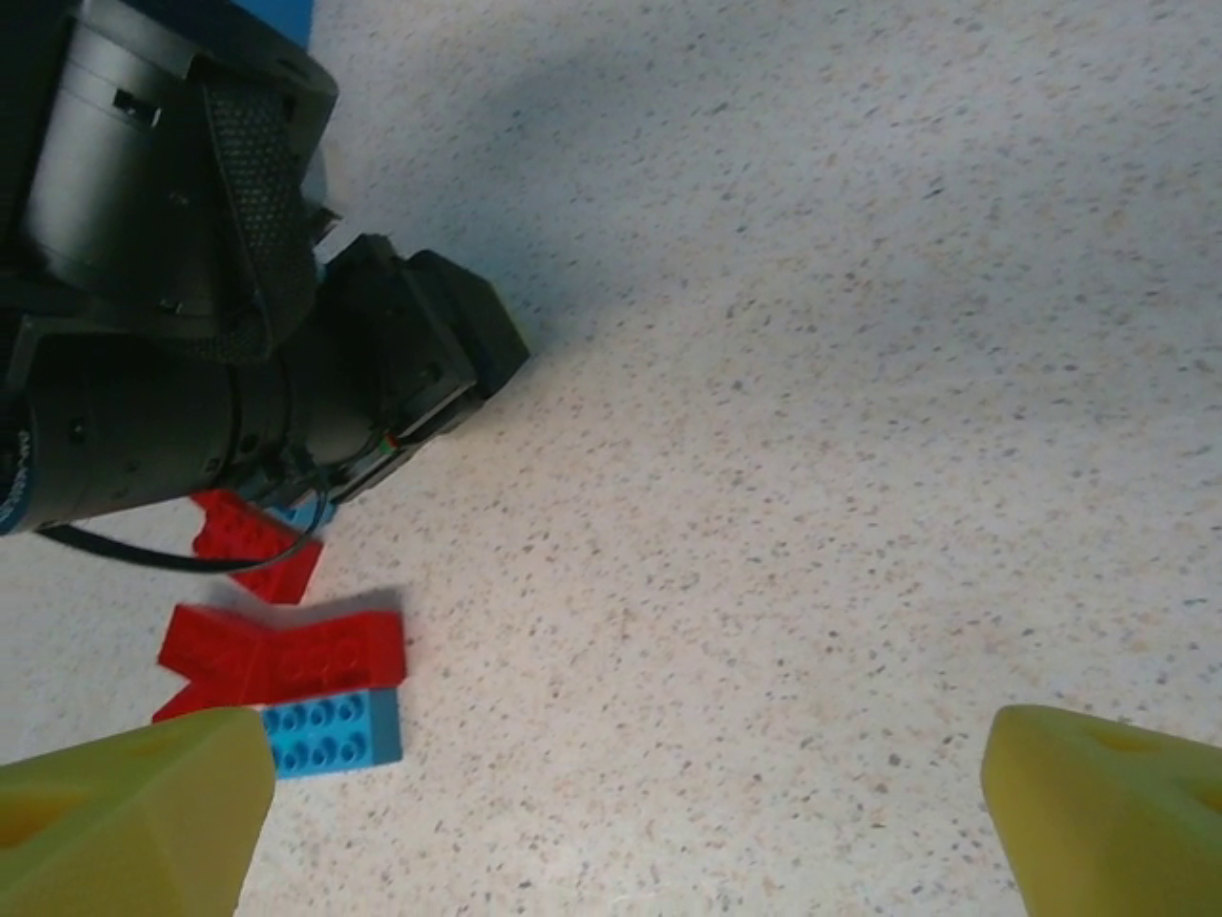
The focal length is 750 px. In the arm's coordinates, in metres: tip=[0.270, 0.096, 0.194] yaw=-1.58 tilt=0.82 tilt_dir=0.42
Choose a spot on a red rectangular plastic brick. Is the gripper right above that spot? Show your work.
Red rectangular plastic brick: at (235, 533)
Where the gripper would land: (840, 696)
Gap right in the image ≈ -0.278 m
Gap up in the image ≈ 0.074 m
Image right, in the arm's axes = (cos(yaw), sin(yaw)) = (cos(-1.58), sin(-1.58)) = (-0.009, -1.000)
Image up, in the arm's axes = (-sin(yaw), cos(yaw)) = (1.000, -0.009)
Move = gap right × image right + gap up × image up = -0.278 × (-0.009, -1.000) + 0.074 × (1.000, -0.009) = (0.077, 0.277) m
Target = tip + move = (0.270, 0.096) + (0.077, 0.277) = (0.347, 0.373) m
Length of the move = √(0.077² + 0.277²) = 0.288 m
Lined up (within 0.02 m)? 0.288 ≥ 0.02, so no
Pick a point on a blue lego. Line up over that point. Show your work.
Blue lego: at (333, 734)
Where the gripper would land: (840, 696)
Gap right in the image ≈ -0.208 m
Gap up in the image ≈ -0.017 m
Image right, in the arm's axes = (cos(yaw), sin(yaw)) = (cos(-1.58), sin(-1.58)) = (-0.009, -1.000)
Image up, in the arm's axes = (-sin(yaw), cos(yaw)) = (1.000, -0.009)
Move = gap right × image right + gap up × image up = -0.208 × (-0.009, -1.000) + (-0.017) × (1.000, -0.009) = (-0.015, 0.208) m
Target = tip + move = (0.270, 0.096) + (-0.015, 0.208) = (0.255, 0.304) m
Length of the move = √((-0.015)² + 0.208²) = 0.209 m
Lined up before moving (within 0.02 m)? 0.209 ≥ 0.02, so no
